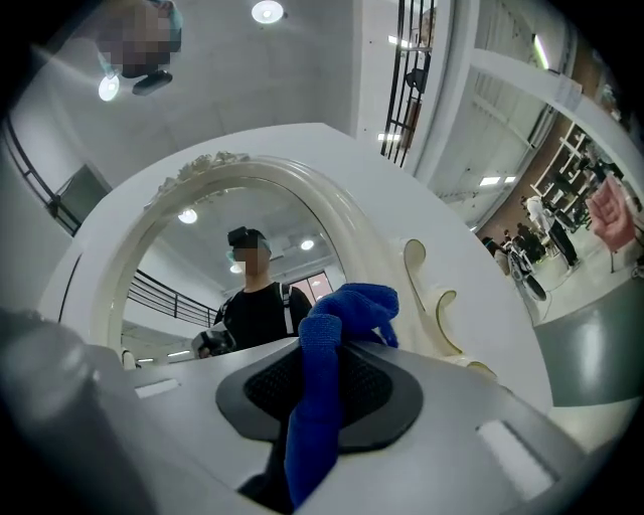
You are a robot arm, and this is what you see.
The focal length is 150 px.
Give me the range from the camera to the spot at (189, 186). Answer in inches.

About 11.2in.

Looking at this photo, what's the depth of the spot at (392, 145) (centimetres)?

About 230.2cm.

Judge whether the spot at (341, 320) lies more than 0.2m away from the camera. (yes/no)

No.

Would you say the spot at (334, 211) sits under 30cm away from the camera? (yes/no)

Yes.

